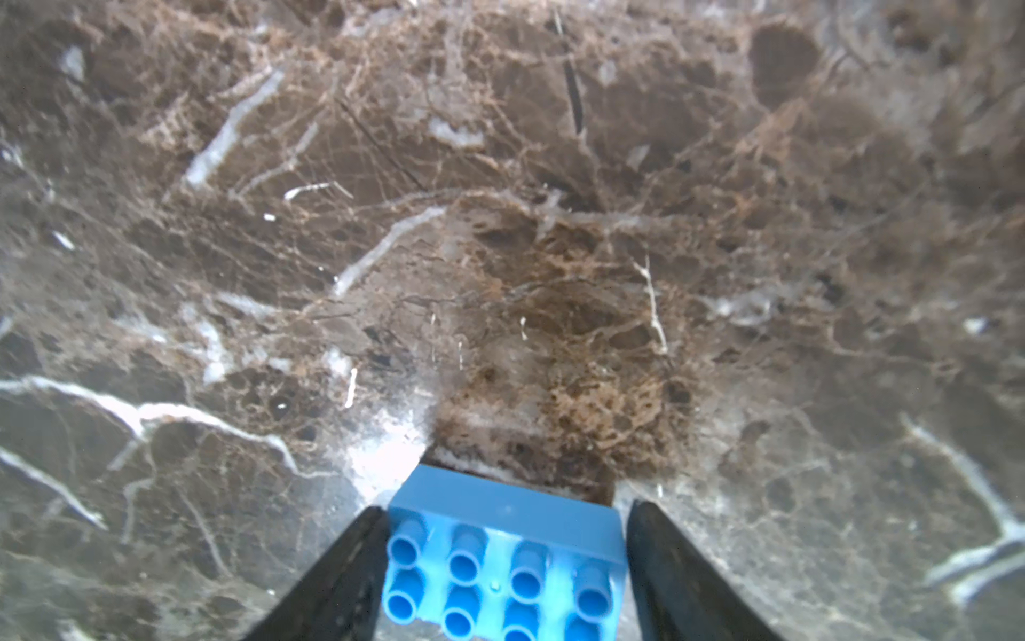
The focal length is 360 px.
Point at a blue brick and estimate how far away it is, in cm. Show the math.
Position in the image: (507, 562)
Edge pixels: (389, 541), (621, 595)
Apparent size = sqrt((621 - 389)^2 + (595 - 541)^2) = 238 px
Actual size ≈ 5.9 cm
Depth = focal length * actual size / apparent size = 360 * 5.9 / 238 = 8.9 cm
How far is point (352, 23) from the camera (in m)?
0.10
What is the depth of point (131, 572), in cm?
13.7
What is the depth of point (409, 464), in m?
0.12
